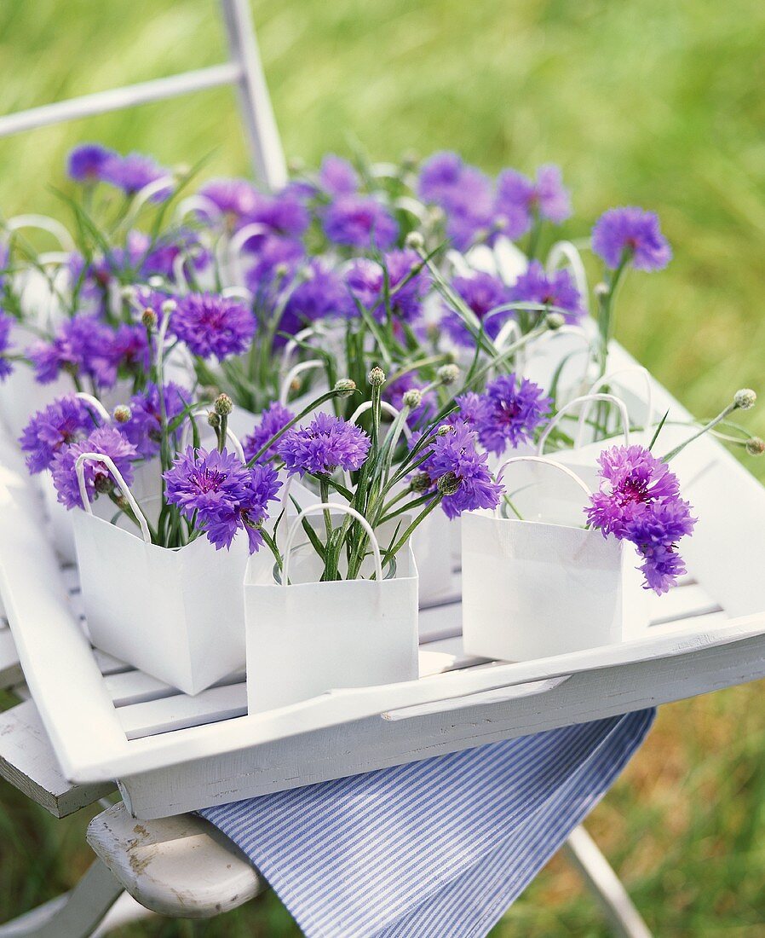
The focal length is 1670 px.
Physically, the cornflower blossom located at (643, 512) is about 7 centimetres in length.
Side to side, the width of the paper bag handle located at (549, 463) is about 4 centimetres.
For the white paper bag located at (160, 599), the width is 9 centimetres.
